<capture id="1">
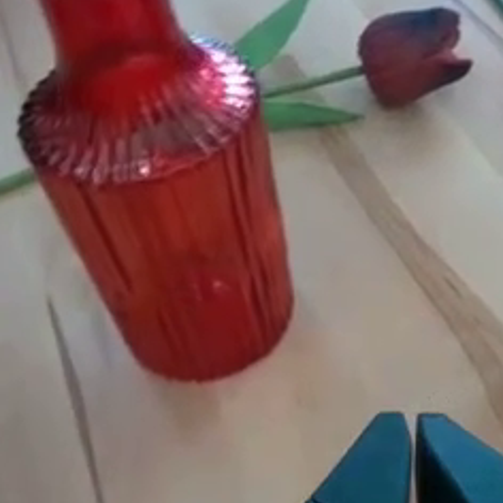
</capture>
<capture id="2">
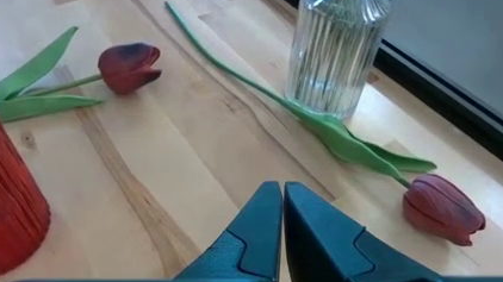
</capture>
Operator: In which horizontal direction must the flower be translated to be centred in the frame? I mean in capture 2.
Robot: Right.
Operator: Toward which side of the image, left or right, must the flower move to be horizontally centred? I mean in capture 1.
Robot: Left.
